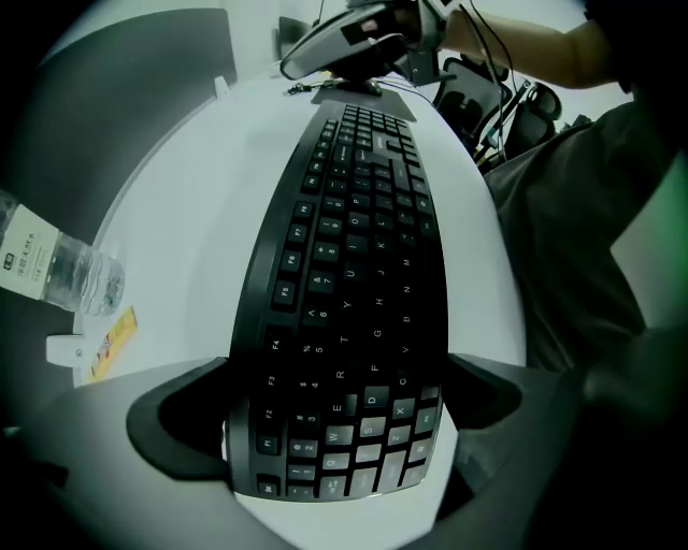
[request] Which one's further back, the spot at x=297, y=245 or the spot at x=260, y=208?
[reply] the spot at x=260, y=208
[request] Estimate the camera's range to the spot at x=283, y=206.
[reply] 0.116 metres
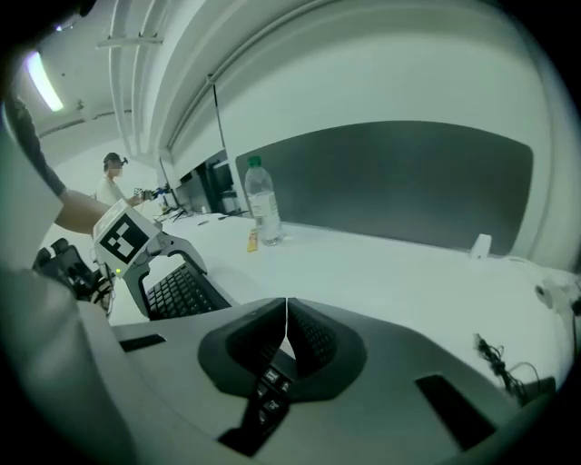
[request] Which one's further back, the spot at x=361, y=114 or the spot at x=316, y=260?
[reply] the spot at x=361, y=114
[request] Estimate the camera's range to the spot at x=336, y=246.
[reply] 0.304 metres
